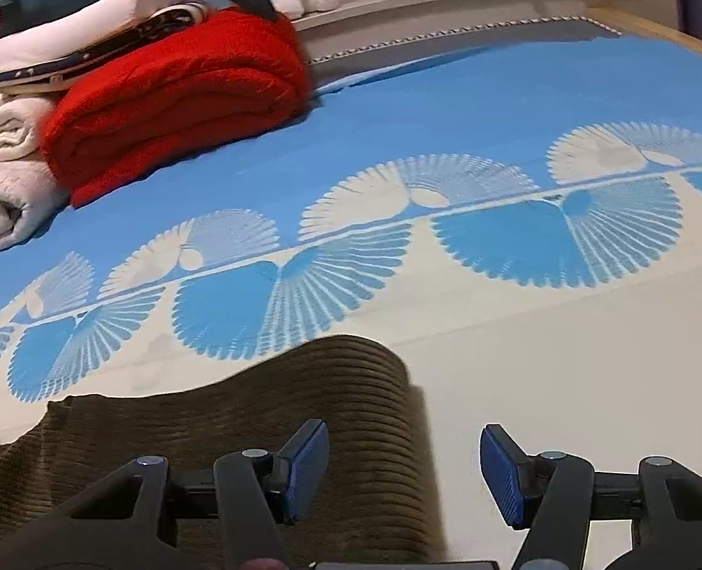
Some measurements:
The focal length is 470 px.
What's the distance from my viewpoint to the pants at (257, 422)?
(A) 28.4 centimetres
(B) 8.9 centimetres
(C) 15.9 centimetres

A

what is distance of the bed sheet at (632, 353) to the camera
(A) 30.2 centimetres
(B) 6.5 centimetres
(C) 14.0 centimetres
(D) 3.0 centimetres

A

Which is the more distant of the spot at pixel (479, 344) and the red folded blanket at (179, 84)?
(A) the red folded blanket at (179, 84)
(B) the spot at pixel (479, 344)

A

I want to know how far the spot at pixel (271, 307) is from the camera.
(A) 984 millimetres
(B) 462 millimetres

B

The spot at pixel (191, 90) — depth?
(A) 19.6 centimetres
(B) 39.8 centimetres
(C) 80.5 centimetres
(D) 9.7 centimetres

C

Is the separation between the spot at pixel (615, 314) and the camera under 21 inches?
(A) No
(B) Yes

B

